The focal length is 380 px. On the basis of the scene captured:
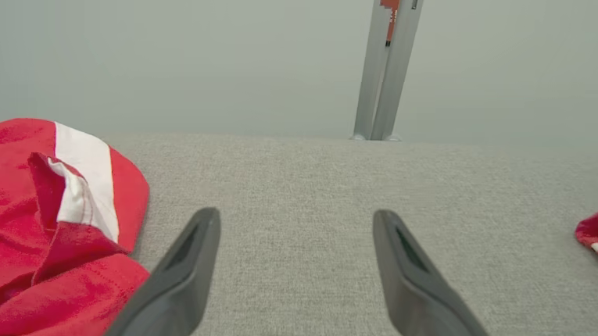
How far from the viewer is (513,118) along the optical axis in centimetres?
75.8

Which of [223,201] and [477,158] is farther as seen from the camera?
[477,158]

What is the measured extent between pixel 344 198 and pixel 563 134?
689 millimetres

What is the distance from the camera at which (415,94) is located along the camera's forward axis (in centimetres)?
72.2

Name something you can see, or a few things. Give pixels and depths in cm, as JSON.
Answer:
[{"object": "grey post", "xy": [382, 33], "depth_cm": 66.6}]

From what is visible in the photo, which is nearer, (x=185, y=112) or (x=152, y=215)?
(x=152, y=215)

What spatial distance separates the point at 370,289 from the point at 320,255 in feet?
0.13

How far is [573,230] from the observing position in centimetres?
29.1

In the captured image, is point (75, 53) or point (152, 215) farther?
point (75, 53)

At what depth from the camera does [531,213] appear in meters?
0.31

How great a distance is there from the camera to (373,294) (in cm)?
22.2

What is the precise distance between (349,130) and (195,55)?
0.31 meters

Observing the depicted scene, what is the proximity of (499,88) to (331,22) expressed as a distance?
33.8 centimetres

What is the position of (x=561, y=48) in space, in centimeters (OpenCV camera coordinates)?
(46.2, -20.9, 69.6)

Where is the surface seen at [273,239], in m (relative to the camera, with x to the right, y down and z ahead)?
(-0.017, 0.049, 0.258)

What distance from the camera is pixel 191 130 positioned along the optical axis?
2.365 feet

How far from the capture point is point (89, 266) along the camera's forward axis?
0.609 ft

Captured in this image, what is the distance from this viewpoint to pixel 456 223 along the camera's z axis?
288 mm
